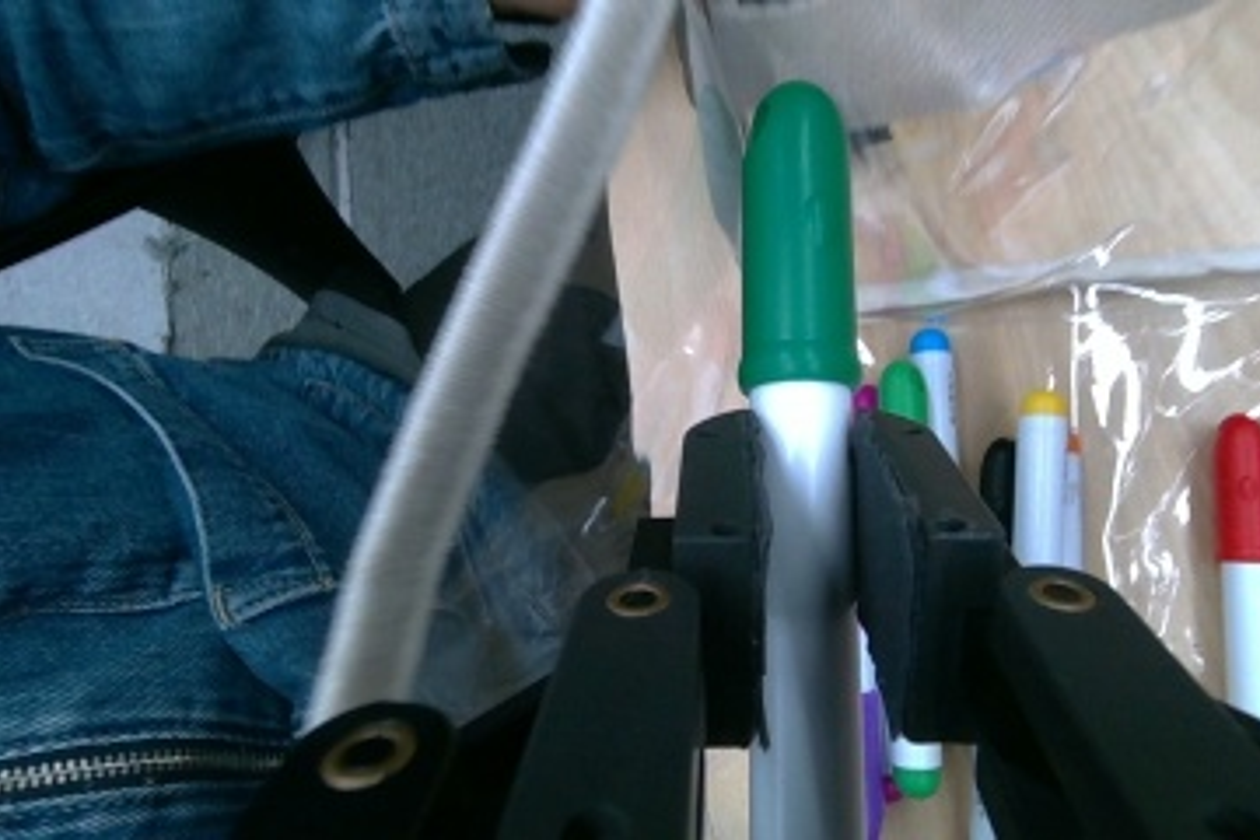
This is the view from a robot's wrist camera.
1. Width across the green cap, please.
1.6 centimeters
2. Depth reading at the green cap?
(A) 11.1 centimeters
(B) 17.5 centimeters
A
